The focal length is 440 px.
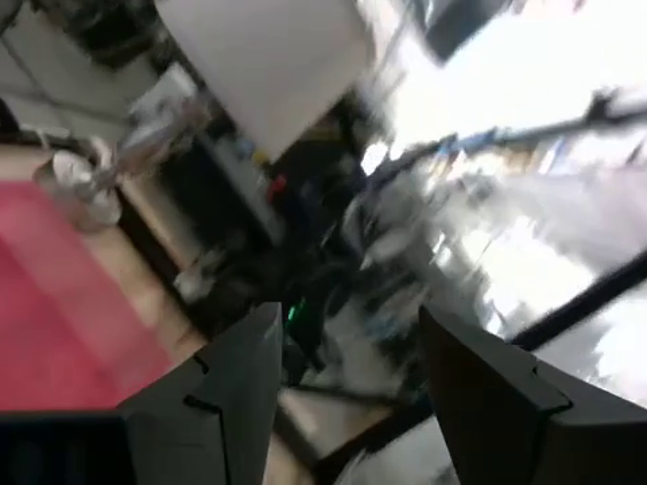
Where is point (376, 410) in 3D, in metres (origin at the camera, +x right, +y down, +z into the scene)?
(0.095, 0.300, 0.777)

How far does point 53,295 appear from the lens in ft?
1.454

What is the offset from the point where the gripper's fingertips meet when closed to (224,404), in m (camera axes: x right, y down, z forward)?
(-0.021, 0.002, -0.051)

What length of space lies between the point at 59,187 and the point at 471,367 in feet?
2.009

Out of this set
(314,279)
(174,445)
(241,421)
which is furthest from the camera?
(314,279)

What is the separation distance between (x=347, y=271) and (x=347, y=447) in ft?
1.221

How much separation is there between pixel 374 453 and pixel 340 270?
0.378 metres

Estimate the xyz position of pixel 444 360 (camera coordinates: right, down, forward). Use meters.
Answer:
(0.025, 0.024, 0.090)

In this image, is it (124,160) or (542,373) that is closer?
(542,373)

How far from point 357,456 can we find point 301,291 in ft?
1.175

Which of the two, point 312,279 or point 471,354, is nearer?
point 471,354

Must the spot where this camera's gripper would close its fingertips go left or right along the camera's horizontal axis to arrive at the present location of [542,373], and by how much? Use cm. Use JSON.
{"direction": "right", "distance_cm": 2.7}

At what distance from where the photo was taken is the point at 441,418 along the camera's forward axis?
0.092 m

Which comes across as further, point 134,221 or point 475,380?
point 134,221

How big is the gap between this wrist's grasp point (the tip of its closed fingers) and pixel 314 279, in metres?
0.467

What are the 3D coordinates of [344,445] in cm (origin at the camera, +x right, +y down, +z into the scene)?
(3.6, 35.6, 76.0)

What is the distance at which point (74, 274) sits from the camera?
19.32 inches

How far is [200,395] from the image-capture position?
6.0 centimetres

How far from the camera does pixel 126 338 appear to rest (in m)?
0.502

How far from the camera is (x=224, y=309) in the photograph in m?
0.687

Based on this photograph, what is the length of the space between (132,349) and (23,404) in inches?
6.35

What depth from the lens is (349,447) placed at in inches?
29.85

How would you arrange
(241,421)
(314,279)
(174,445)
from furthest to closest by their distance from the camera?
1. (314,279)
2. (241,421)
3. (174,445)

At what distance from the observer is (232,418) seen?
6.3 cm

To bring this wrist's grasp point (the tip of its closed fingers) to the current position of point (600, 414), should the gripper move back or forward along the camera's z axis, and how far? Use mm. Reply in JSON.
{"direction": "back", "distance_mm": 51}

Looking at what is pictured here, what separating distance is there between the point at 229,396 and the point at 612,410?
0.053 m

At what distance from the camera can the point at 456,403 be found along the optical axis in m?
0.085
